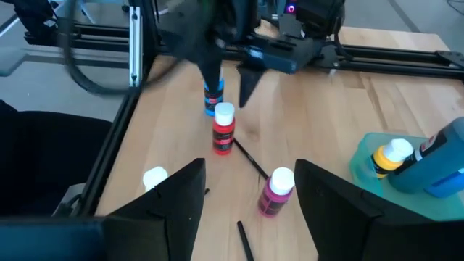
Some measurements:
[INFO] length estimate for the yellow bottle: 5.4 centimeters.
[INFO] the yellow bottle aperture needed: 3.3 centimeters.
[INFO] far object the white cap near <283, 177> vs the yellow bottle: The yellow bottle.
